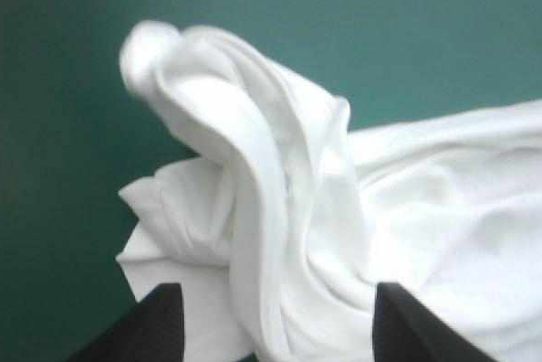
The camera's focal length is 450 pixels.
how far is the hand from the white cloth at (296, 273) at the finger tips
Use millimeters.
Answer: 119
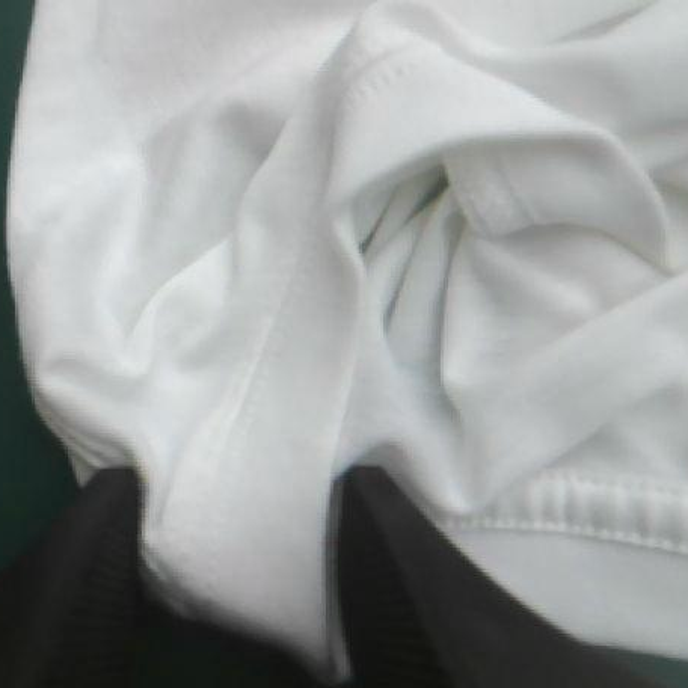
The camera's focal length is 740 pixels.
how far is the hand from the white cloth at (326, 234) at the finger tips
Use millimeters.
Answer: 47
